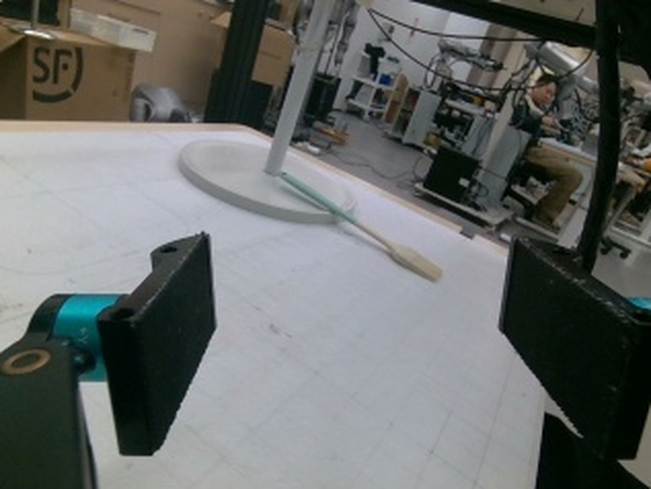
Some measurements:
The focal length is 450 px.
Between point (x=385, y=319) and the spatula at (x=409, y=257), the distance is 12.7 cm.
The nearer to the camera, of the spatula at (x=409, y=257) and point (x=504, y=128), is the spatula at (x=409, y=257).
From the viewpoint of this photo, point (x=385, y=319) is 34.2 cm away.
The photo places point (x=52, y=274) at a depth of 25.6 cm.
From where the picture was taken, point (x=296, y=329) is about 29.1 cm away.
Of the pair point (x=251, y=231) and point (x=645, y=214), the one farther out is point (x=645, y=214).
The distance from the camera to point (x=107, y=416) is 18.7 cm.
